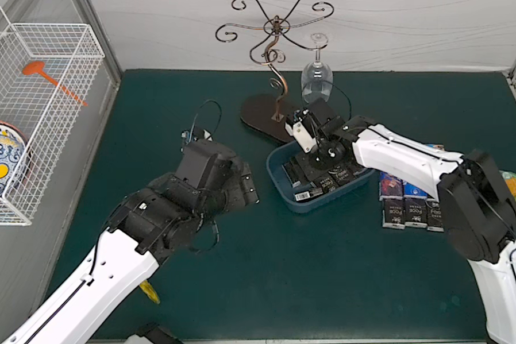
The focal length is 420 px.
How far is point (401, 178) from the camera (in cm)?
63.5
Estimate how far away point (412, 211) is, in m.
0.940
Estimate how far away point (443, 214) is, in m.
0.561
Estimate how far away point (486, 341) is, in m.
0.685
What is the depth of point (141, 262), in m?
0.467
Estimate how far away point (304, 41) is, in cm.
83.3
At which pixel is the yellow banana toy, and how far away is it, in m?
(145, 286), 0.801 m
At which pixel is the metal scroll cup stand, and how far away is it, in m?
(268, 51), 0.959 m
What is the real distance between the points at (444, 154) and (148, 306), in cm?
64.0
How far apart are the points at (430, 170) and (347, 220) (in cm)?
42.6
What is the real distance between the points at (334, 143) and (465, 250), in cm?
26.2
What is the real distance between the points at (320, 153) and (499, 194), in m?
0.328
